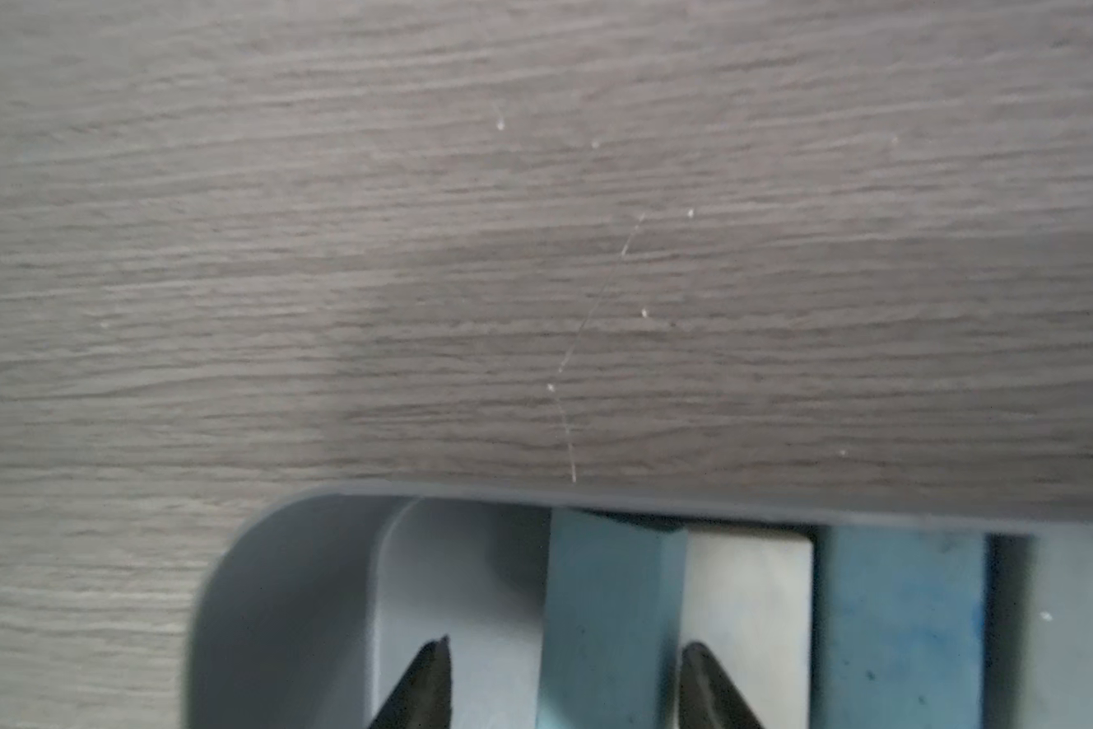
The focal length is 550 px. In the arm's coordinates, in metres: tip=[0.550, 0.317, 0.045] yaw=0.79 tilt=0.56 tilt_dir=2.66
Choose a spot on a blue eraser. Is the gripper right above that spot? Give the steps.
Blue eraser: pixel (604, 607)
Spot straight below the gripper: (583, 667)
Error right in the image ≈ 0.004 m
Error up in the image ≈ 0.011 m
Image right, in the arm's axes = (cos(yaw), sin(yaw)) = (cos(0.79), sin(0.79)) = (0.704, 0.710)
Image up, in the arm's axes = (-sin(yaw), cos(yaw)) = (-0.710, 0.704)
Move = error right × image right + error up × image up = 0.004 × (0.704, 0.710) + 0.011 × (-0.710, 0.704) = (-0.005, 0.011) m
Target = tip + move = (0.550, 0.317) + (-0.005, 0.011) = (0.545, 0.328) m
Length of the move = √((-0.005)² + 0.011²) = 0.012 m
Lined up (within 0.02 m)? 0.012 < 0.02, so yes
